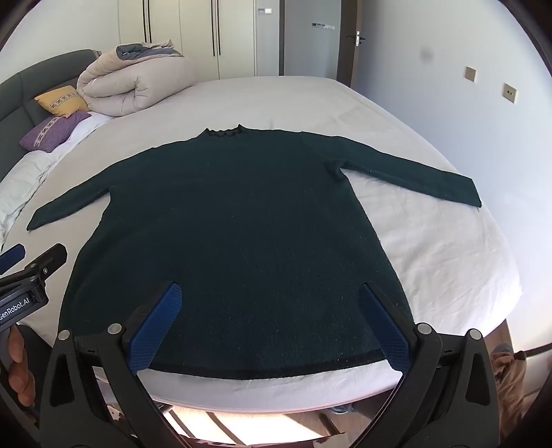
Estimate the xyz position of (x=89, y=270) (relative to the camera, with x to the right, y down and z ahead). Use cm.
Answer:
(-29.1, 6.9, 24.8)

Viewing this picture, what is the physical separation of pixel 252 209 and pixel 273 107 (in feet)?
1.957

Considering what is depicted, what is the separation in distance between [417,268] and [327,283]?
156mm

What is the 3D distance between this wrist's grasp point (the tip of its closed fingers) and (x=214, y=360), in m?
0.145

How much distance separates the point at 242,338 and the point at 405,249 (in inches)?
11.03

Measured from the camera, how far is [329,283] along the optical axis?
0.265 metres

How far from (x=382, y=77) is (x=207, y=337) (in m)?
2.219

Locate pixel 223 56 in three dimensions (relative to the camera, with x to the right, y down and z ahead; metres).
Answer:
(-0.532, -1.909, 1.794)

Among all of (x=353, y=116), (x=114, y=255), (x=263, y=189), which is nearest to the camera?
(x=114, y=255)

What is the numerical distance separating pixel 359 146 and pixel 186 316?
0.570 metres

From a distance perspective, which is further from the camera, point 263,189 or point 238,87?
point 238,87

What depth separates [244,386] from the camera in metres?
0.185

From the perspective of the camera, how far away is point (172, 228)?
1.036ft

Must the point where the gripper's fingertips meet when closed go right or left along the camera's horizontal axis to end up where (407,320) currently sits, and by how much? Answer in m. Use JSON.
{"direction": "right", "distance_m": 0.056}

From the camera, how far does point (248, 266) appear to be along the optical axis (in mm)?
283

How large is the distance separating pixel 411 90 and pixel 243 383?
1.932 m

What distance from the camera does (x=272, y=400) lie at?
176mm

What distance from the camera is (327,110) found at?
2.485 feet

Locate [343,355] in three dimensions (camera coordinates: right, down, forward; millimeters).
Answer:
(81, 143, 199)

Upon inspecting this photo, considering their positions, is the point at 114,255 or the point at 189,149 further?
the point at 189,149

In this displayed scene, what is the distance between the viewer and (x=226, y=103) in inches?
32.72

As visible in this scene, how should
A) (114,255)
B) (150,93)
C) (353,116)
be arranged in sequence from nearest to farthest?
(114,255)
(353,116)
(150,93)

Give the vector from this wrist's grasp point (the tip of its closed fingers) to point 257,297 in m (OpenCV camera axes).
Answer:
(-0.017, 0.050, 0.125)

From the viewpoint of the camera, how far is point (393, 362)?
68 millimetres

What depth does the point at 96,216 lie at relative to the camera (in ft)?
1.144

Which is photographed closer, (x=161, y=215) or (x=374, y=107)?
(x=161, y=215)

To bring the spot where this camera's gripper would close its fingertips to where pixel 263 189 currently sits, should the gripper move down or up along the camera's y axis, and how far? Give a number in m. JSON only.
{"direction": "up", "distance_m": 0.104}
